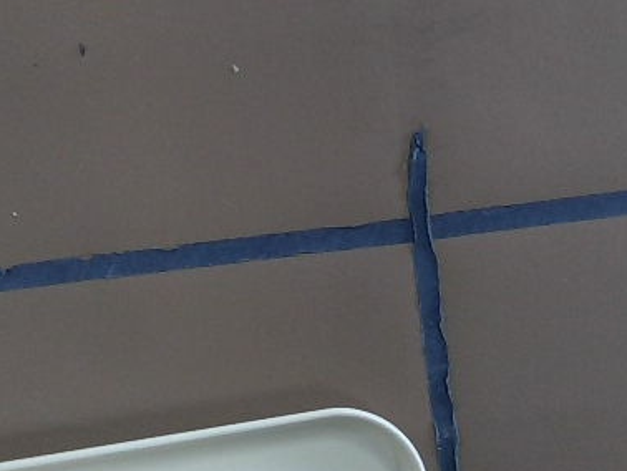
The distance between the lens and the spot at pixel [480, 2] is 31.3 centimetres.
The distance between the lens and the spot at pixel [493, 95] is 31.2 centimetres.
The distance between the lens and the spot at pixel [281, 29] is 31.1 centimetres.
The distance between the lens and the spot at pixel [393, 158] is 31.0 centimetres.
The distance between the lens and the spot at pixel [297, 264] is 30.8 centimetres.
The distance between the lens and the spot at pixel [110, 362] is 30.5 centimetres.
